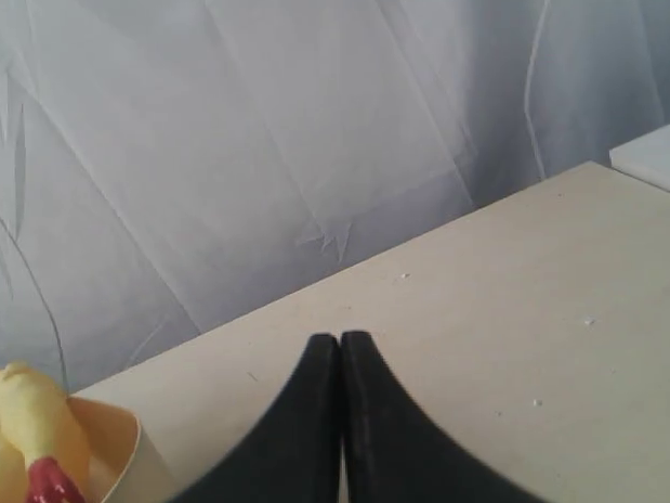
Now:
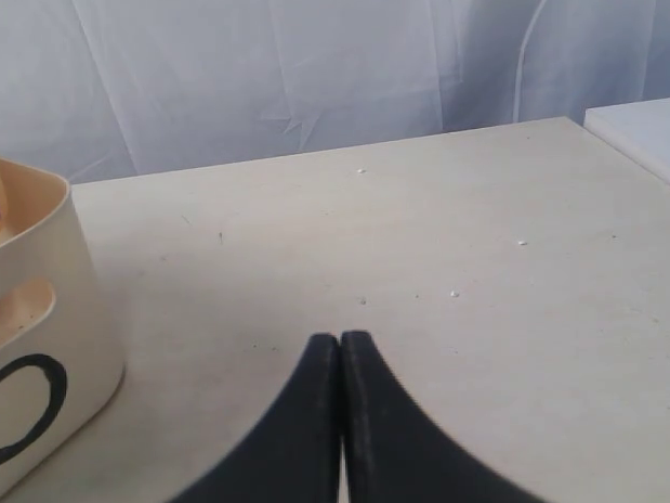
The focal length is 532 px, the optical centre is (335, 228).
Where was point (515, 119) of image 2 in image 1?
[542, 176]
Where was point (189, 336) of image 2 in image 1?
out of view
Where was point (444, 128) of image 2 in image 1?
[474, 205]
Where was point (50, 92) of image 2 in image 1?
[102, 278]
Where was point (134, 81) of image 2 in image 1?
[174, 246]
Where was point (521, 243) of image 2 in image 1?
[588, 321]
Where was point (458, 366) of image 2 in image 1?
[565, 492]
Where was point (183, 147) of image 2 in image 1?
[232, 291]
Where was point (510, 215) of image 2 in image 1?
[567, 290]
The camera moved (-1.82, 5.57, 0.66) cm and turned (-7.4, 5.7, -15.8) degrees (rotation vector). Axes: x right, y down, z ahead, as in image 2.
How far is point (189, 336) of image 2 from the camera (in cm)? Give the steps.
Same point in image 1: out of view, so can't triangulate
Depth by eye ≈ 41.9 cm
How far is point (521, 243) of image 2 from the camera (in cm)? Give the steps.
Same point in image 1: (588, 321)
Lens distortion: small
Corrected for the turn = (588, 321) rotated by (7.4, -5.7, 15.8) degrees = (499, 304)
Parallax in y = 304 − 243 = 61 px
Pixels from centre = 304 − 228 = 76 px
Depth = (focal length × move down − pixels from centre × move ahead) / parallax = (532 × 5.57 − 76 × 0.66) / 61 = (2963.24 − 50.16) / 61 = 2913.08 / 61 = 47.8 cm
